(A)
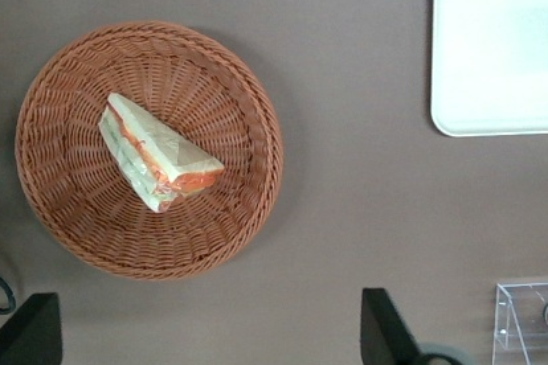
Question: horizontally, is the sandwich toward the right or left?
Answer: left

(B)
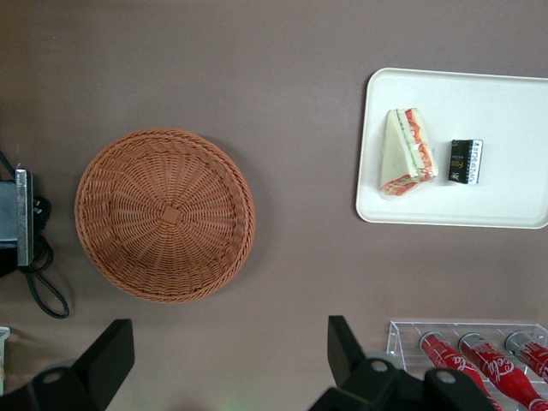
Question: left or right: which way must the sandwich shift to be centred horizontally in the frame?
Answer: left

